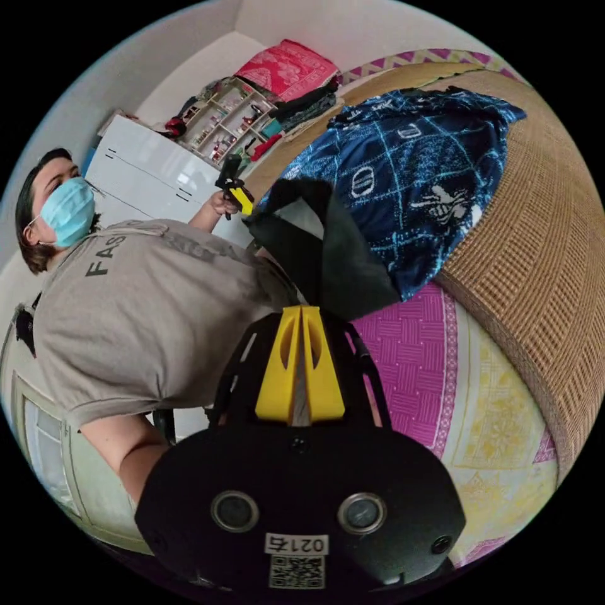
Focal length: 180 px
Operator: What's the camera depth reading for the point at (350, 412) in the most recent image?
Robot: 6.1 cm
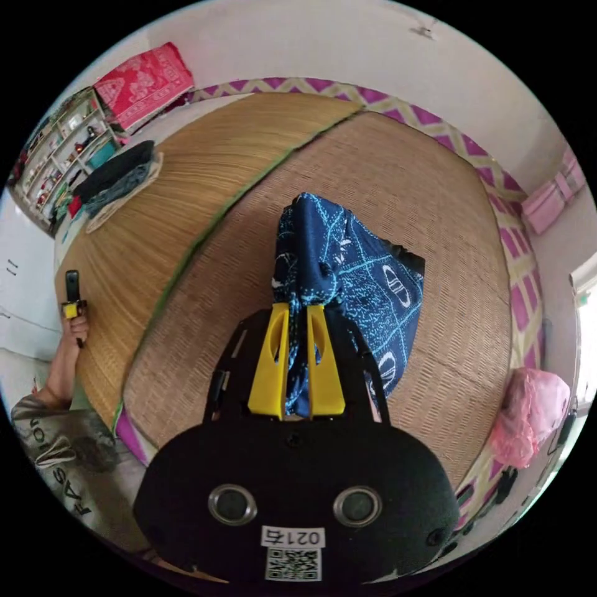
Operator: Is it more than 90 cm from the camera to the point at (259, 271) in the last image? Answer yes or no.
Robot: no
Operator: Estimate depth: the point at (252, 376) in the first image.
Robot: 7.3 cm
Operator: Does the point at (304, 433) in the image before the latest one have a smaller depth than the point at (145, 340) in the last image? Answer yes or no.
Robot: yes
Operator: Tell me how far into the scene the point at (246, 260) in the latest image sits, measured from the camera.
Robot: 36.7 cm
